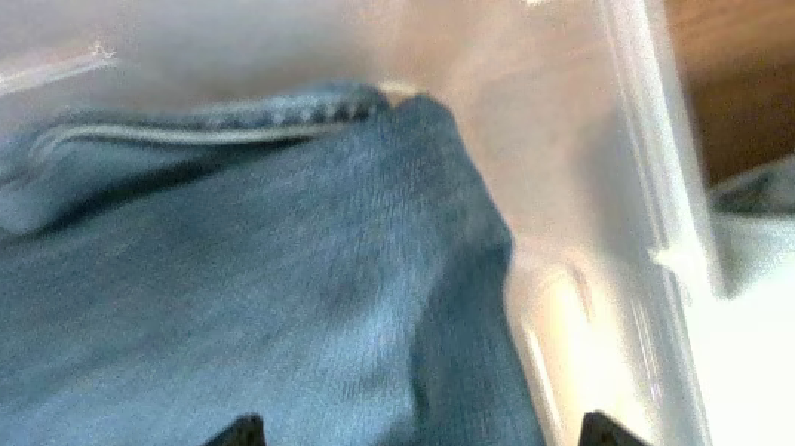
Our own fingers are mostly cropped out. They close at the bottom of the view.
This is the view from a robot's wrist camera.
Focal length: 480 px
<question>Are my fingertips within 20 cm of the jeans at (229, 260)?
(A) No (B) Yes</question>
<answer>(B) Yes</answer>
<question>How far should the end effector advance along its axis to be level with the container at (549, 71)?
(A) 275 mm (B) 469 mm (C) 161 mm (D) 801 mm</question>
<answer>(C) 161 mm</answer>
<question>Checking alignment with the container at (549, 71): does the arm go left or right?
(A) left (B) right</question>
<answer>(B) right</answer>
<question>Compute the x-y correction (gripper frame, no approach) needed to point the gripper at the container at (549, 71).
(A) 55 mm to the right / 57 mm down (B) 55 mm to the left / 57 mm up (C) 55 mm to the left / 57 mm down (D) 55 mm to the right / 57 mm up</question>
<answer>(D) 55 mm to the right / 57 mm up</answer>
